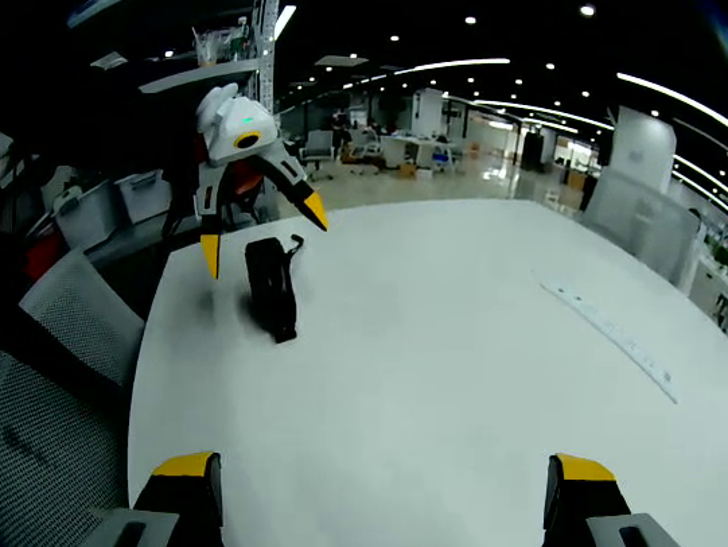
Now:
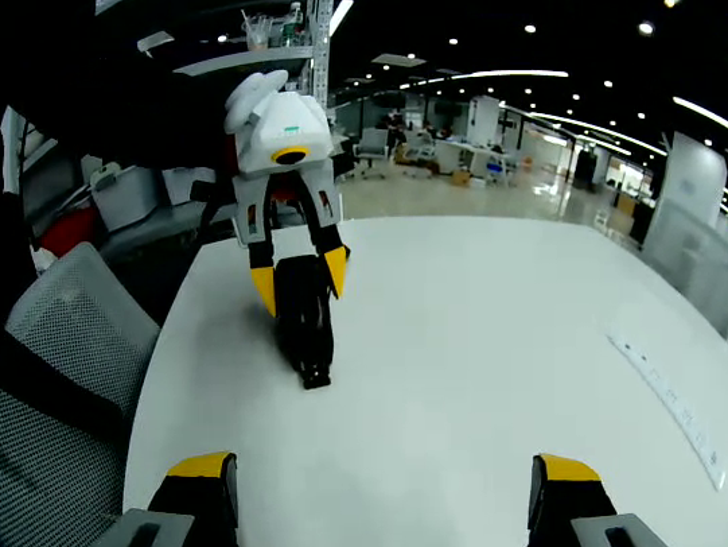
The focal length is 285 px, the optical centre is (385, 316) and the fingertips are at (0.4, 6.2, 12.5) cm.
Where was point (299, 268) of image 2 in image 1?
[264, 247]
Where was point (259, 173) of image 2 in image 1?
[224, 160]
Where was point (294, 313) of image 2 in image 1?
[262, 280]
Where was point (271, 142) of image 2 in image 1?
[235, 131]
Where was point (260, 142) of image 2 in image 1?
[226, 133]
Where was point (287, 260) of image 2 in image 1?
[253, 243]
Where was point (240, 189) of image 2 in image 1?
[203, 175]
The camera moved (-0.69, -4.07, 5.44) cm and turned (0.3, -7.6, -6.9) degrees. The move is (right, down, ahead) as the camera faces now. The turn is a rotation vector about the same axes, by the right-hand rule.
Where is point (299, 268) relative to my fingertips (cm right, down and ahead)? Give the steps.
Same point in image 1: (264, 247)
Lens distortion: too large to triangulate
Estimated depth ≈ 22.9 cm
Right of the camera ≈ -7.2 cm
Down from the camera ≈ -4.0 cm
From the fingertips = (right, down, depth) - fingertips = (-7.2, -4.0, 22.9) - (0.4, 6.2, 12.5) = (-7.6, -10.2, 10.4) cm
If I closed now, would that point be between the fingertips? no
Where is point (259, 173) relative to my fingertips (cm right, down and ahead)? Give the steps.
Same point in image 1: (224, 160)
Lens distortion: too large to triangulate
Estimated depth ≈ 20.1 cm
Right of the camera ≈ -10.6 cm
Down from the camera ≈ -12.1 cm
From the fingertips = (right, down, depth) - fingertips = (-10.6, -12.1, 20.1) - (0.4, 6.2, 12.5) = (-11.0, -18.3, 7.6) cm
If I closed now, would that point be between the fingertips? no
